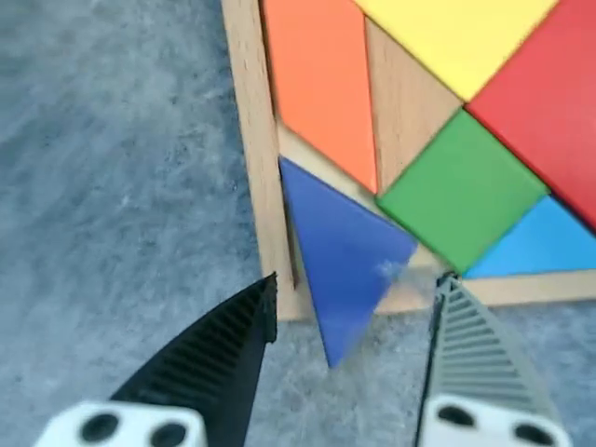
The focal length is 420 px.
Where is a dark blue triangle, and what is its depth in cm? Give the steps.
Pixel: (350, 246)
Edge pixels: (303, 263), (411, 235)
Size in the image = √((411 - 303)² + (263 - 235)²) = 112 px
Actual size ≈ 3.4 cm
Depth = focal length × actual size / size in the image = 420 × 3.4 / 112 = 12.8 cm
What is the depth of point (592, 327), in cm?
14.5
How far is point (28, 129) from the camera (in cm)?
13.1
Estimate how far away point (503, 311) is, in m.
0.145
